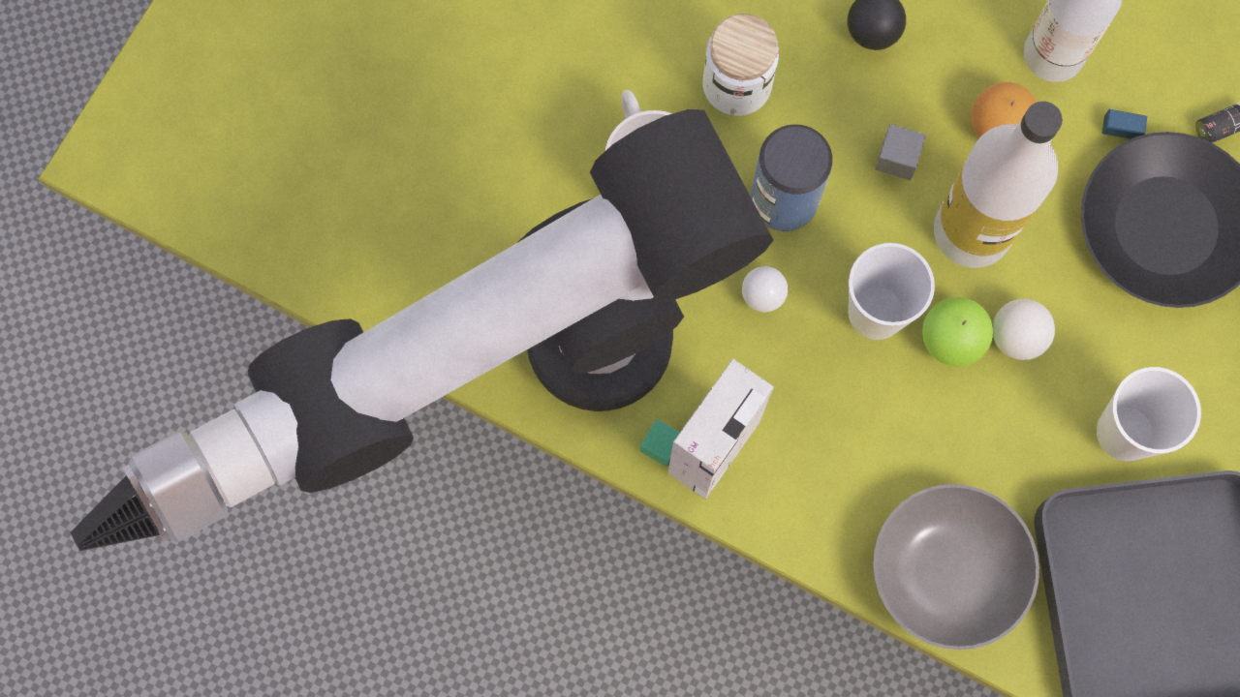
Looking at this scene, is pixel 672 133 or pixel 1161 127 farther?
pixel 1161 127

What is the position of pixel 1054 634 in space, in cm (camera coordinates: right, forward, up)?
(39.3, 170.7, -25.9)

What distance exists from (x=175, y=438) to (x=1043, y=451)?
78.5 centimetres

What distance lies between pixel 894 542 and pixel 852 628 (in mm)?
927

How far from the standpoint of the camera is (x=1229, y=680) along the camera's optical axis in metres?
1.702

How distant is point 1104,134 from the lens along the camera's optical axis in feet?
5.986

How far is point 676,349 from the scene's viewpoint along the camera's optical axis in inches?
69.86

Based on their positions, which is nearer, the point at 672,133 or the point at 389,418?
the point at 672,133

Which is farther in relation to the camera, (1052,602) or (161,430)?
(161,430)

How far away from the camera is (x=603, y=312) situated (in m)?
1.525

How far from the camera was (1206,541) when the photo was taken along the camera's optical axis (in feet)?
5.681

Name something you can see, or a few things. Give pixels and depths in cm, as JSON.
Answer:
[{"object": "bowl", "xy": [956, 566], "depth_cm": 172.4}, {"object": "can", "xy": [790, 176], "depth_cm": 168.7}]

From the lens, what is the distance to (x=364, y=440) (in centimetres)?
156.1

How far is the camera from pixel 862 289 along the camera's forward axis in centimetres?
178.2

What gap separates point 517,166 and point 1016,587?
24.07 inches

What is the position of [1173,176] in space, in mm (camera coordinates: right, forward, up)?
(531, 1812, 165)

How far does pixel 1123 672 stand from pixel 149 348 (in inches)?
60.45

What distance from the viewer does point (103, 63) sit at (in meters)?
2.805
